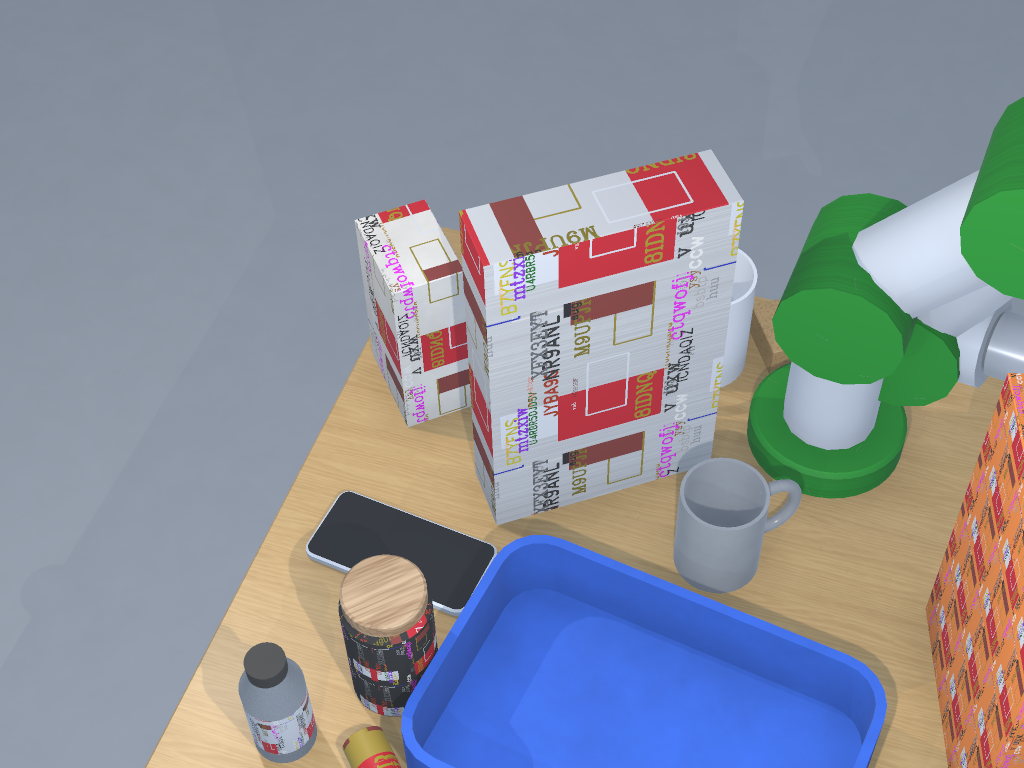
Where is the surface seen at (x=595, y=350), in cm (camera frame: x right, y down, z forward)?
(6.3, -2.5, 116.7)

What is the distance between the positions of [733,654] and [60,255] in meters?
1.573

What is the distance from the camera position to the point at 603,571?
119.7 centimetres

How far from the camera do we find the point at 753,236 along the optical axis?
2.424 meters

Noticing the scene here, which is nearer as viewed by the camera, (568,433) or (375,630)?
(375,630)

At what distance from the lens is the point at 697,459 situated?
1323 millimetres

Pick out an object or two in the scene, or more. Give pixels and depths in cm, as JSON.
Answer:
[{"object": "jar", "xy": [387, 630], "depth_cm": 108.9}, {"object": "phone", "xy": [404, 536], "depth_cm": 128.4}]

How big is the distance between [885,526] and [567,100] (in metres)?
1.499

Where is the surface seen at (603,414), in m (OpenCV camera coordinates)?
(0.073, 0.024, 1.231)

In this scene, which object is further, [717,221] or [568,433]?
[568,433]

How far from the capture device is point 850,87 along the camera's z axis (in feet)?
8.697

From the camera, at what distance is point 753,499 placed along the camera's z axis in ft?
4.073

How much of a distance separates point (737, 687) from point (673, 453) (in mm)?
212

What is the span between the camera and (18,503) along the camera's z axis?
2.121 m

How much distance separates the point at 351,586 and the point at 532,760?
0.644 ft

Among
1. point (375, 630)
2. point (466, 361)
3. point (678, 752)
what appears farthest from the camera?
point (466, 361)

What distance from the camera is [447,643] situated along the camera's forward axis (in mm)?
1149

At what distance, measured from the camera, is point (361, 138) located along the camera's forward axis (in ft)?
8.506
